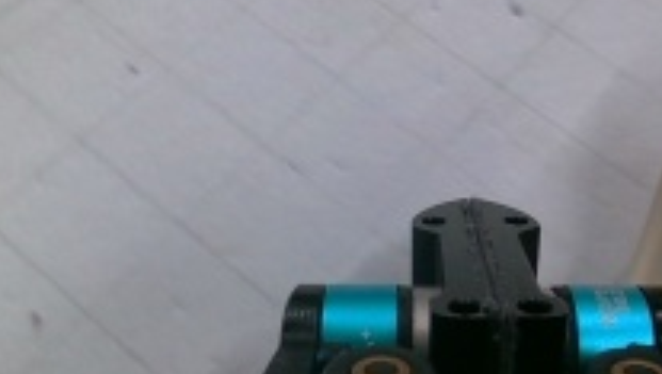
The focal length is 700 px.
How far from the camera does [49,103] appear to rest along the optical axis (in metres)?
0.126

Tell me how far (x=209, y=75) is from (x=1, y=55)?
0.119 feet

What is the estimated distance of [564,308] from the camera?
0.241ft

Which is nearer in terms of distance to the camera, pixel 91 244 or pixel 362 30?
pixel 91 244

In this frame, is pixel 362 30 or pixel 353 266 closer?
pixel 353 266

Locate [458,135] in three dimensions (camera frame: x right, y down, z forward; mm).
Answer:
(23, -9, 125)

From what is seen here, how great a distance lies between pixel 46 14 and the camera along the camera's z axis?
13.5cm

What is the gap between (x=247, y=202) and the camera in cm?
11.8

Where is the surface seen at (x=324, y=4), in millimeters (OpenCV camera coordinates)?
(-1, -35, 139)

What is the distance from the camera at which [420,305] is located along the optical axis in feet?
0.263

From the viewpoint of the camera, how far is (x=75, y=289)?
11.0 centimetres

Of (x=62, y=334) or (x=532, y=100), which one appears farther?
(x=532, y=100)

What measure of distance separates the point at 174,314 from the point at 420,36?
0.229 ft

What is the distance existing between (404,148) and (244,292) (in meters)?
0.038

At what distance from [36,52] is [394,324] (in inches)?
3.47

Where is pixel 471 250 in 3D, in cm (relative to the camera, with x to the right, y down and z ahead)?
(1.8, 0.8, 8.5)

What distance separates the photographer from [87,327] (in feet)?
0.352

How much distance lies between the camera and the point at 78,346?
0.347ft

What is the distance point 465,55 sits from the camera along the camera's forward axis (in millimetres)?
134

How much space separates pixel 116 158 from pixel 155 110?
11mm
